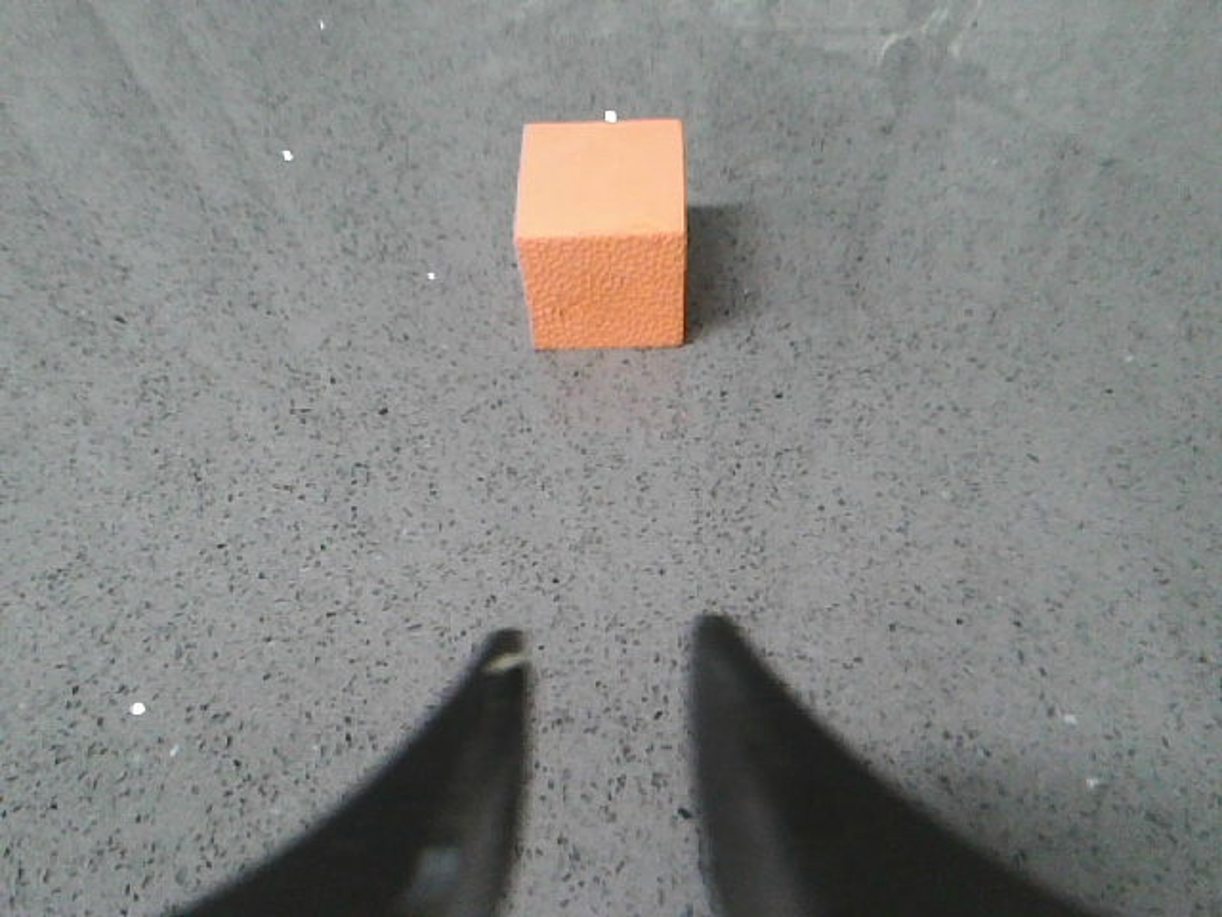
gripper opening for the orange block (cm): 5.7
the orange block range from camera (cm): 32.0
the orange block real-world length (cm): 8.2
